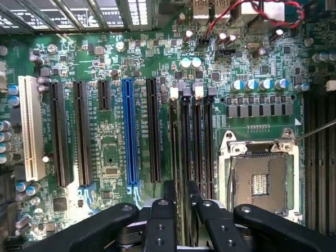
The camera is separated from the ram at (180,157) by 19.9 cm.
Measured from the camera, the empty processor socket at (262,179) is 20.6 cm away.
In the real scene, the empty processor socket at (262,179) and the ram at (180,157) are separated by 8.0 cm, point to point.
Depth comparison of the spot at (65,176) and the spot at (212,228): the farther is the spot at (65,176).
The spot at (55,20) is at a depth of 16.7 cm.
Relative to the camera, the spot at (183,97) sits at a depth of 18.3 cm.
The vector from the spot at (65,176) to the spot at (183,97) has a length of 12.2 cm.
